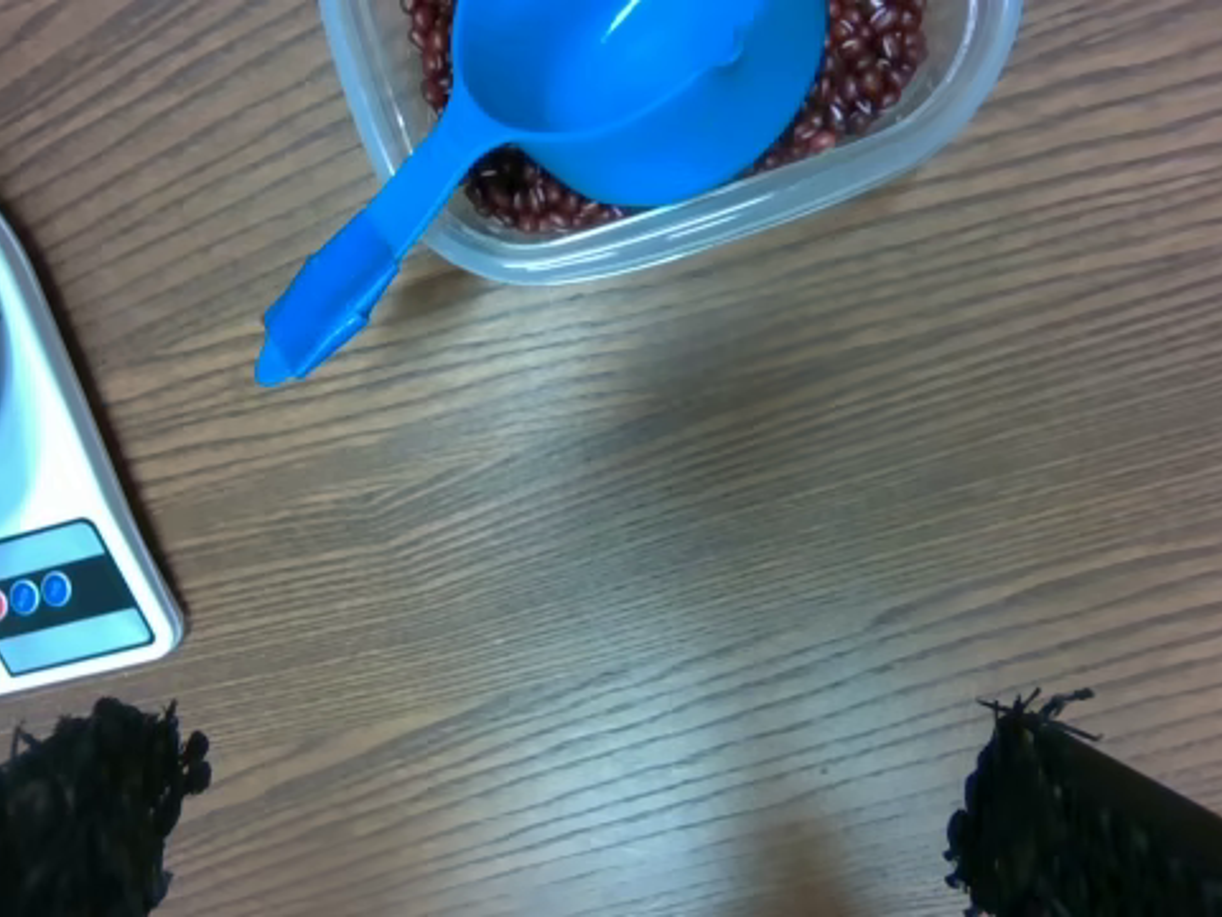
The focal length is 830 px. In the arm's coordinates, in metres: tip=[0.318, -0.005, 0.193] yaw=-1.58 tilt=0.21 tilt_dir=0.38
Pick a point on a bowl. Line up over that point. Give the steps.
Bowl: pixel (978, 54)
Where the gripper would land: (631, 420)
Offset right in the image: about 0.080 m
Offset up in the image: about 0.103 m
Image right, in the arm's axes = (cos(yaw), sin(yaw)) = (cos(-1.58), sin(-1.58)) = (-0.009, -1.000)
Image up, in the arm's axes = (-sin(yaw), cos(yaw)) = (1.000, -0.009)
Move = offset right * image right + offset up * image up = 0.080 * (-0.009, -1.000) + 0.103 * (1.000, -0.009) = (0.102, -0.081) m
Goal = tip + move = (0.318, -0.005) + (0.102, -0.081) = (0.420, -0.086) m
Length of the move = sqrt(0.102^2 + (-0.081)^2) = 0.130 m
Lined up before moving (within 0.02 m)? 0.130 >= 0.02, so no
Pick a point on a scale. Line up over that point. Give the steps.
Scale: pixel (16, 599)
Where the gripper would land: (631, 420)
Offset right in the image: about -0.230 m
Offset up in the image: about -0.072 m
Image right, in the arm's axes = (cos(yaw), sin(yaw)) = (cos(-1.58), sin(-1.58)) = (-0.009, -1.000)
Image up, in the arm's axes = (-sin(yaw), cos(yaw)) = (1.000, -0.009)
Move = offset right * image right + offset up * image up = -0.230 * (-0.009, -1.000) + (-0.072) * (1.000, -0.009) = (-0.070, 0.231) m
Goal = tip + move = (0.318, -0.005) + (-0.070, 0.231) = (0.248, 0.226) m
Length of the move = sqrt((-0.070)^2 + 0.231^2) = 0.241 m
Lined up before moving (within 0.02 m)? 0.241 >= 0.02, so no
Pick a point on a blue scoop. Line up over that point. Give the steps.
Blue scoop: pixel (683, 115)
Where the gripper would land: (631, 420)
Offset right in the image: about 0.012 m
Offset up in the image: about 0.086 m
Image right, in the arm's axes = (cos(yaw), sin(yaw)) = (cos(-1.58), sin(-1.58)) = (-0.009, -1.000)
Image up, in the arm's axes = (-sin(yaw), cos(yaw)) = (1.000, -0.009)
Move = offset right * image right + offset up * image up = 0.012 * (-0.009, -1.000) + 0.086 * (1.000, -0.009) = (0.086, -0.013) m
Goal = tip + move = (0.318, -0.005) + (0.086, -0.013) = (0.404, -0.018) m
Length of the move = sqrt(0.086^2 + (-0.013)^2) = 0.087 m
Lined up before moving (within 0.02 m)? 0.087 >= 0.02, so no
